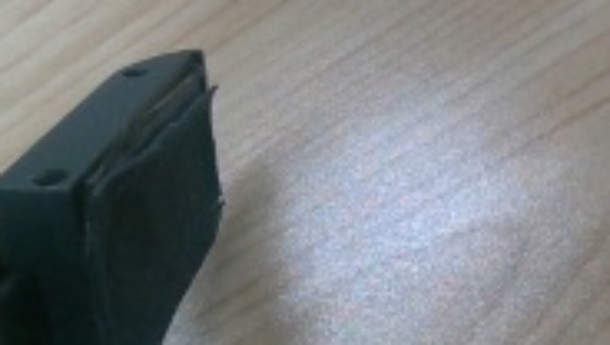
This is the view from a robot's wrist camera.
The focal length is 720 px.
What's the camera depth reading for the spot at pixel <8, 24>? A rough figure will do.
~0.14 meters.

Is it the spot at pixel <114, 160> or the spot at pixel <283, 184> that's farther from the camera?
The spot at pixel <283, 184>.

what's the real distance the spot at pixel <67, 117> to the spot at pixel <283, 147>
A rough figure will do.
~0.04 meters.

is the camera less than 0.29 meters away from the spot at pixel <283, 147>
Yes.

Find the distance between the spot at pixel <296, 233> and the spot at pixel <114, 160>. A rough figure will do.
~0.04 meters.

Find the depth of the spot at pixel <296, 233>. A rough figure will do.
~0.11 meters.

